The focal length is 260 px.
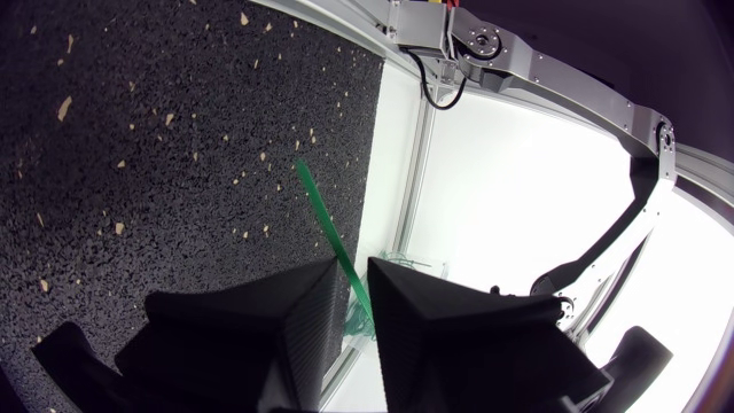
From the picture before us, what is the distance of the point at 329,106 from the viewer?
0.746ft

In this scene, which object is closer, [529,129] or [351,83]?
[351,83]

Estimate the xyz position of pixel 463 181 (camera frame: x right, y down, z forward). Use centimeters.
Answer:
(29.9, -3.3, 68.4)

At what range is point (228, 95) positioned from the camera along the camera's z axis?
0.418 ft

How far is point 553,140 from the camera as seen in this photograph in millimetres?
539

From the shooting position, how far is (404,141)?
0.58 m

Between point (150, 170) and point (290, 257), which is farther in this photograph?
point (290, 257)

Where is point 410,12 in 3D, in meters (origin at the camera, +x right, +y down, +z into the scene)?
(0.059, -0.198, 0.231)

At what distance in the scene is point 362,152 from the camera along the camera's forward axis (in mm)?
328

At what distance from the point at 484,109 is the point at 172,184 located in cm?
69.1

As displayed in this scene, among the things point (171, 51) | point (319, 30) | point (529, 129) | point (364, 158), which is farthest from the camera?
point (529, 129)

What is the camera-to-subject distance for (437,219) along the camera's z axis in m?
0.75

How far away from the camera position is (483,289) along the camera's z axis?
0.74 m

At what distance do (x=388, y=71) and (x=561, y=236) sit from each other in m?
0.67

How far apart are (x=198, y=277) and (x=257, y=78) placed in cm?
12.9

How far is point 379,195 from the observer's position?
0.50 metres

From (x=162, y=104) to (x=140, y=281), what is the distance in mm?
91

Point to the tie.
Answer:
(321, 212)
